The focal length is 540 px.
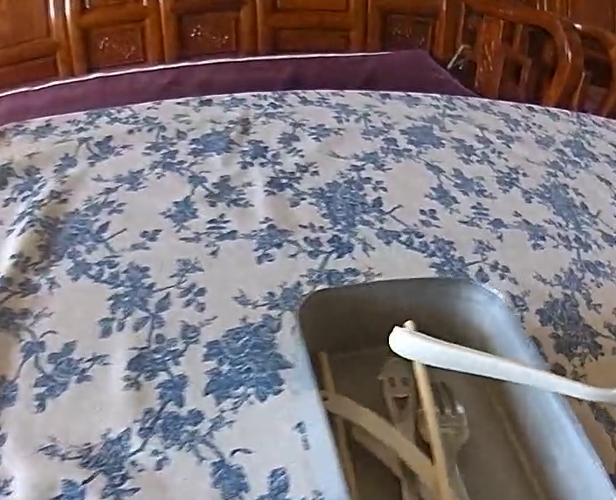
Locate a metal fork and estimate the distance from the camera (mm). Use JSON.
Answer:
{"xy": [455, 424], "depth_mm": 260}

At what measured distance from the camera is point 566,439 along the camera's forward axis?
0.229 metres

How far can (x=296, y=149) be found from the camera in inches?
21.48

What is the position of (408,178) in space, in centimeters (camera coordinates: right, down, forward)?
(9.6, -7.2, 51.2)

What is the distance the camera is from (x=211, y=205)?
17.68 inches

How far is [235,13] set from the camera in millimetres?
1205

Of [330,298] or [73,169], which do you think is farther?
[73,169]

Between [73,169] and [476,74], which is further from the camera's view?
[476,74]

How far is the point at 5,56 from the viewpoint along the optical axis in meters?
1.124

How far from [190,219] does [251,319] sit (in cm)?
13.2

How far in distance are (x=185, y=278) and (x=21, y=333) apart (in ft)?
0.397

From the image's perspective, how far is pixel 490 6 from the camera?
1.025 metres

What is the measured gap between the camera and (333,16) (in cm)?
124.6

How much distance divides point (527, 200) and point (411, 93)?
0.284m

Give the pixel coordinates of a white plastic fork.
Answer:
[532, 380]

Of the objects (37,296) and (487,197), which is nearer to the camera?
(37,296)

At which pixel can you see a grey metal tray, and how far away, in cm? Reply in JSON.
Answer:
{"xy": [576, 428], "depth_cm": 22.3}

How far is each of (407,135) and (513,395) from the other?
0.378 metres

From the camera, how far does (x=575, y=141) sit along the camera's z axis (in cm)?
66.7

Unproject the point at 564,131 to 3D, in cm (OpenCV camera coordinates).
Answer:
(35.6, -18.6, 69.1)
